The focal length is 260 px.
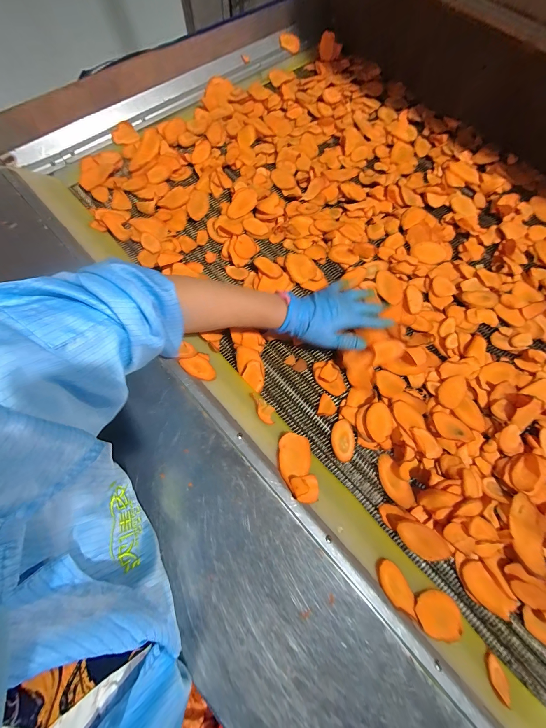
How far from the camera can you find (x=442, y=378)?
16.44 inches

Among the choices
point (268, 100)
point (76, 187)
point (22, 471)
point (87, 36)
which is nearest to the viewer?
point (22, 471)

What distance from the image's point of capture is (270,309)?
35.9 cm

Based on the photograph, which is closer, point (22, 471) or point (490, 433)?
point (22, 471)

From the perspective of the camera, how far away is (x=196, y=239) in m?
0.50

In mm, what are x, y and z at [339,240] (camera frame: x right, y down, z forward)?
(123, -228, 486)

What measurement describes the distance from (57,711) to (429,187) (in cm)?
79.3

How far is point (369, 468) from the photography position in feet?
1.29

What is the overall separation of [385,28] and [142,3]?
3.452 feet

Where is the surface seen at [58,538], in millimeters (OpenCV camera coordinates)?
(-145, 118, 178)

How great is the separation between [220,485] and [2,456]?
0.23 m

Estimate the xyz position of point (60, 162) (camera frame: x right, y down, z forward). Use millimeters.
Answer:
(-426, -403, 527)

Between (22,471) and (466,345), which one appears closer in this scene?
(22,471)

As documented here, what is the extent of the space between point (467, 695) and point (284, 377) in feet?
1.35

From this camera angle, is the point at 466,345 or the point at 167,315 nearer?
the point at 167,315

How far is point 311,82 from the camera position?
644mm

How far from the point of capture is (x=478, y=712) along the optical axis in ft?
0.92

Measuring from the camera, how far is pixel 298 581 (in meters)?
0.30

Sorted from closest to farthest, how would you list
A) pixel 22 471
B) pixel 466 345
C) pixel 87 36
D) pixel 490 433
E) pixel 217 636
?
1. pixel 22 471
2. pixel 217 636
3. pixel 490 433
4. pixel 466 345
5. pixel 87 36

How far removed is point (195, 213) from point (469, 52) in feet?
2.27

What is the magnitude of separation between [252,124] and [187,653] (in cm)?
87.5

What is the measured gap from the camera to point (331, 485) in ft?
1.17

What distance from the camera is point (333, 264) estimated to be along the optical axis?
0.49 m
